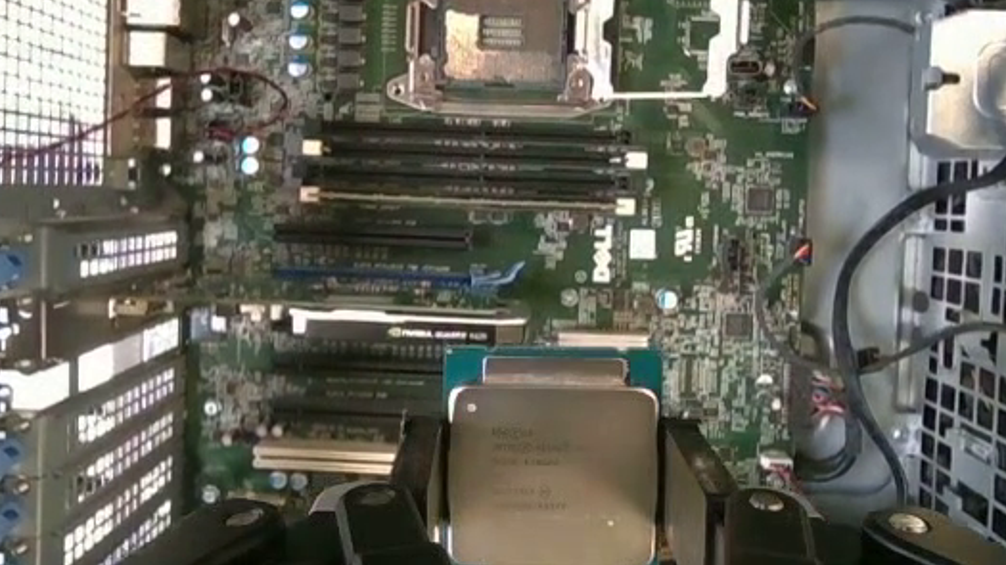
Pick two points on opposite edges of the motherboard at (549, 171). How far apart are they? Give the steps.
Real size: about 28.8 cm
Opposite edges: (184, 167), (805, 174)
Size in the image = sqrt((805 - 184)^2 + (174 - 167)^2) = 621 px
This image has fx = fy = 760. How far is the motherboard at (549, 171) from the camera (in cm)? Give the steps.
Distance = focal length * real size / size in the image = 760 * 28.8 / 621 = 35.2 cm
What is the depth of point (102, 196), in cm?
31.1
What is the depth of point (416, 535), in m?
0.101
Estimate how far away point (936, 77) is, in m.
0.265
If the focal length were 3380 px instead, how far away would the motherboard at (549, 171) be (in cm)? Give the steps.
Distance = focal length * real size / size in the image = 3380 * 28.8 / 621 = 156.8 cm
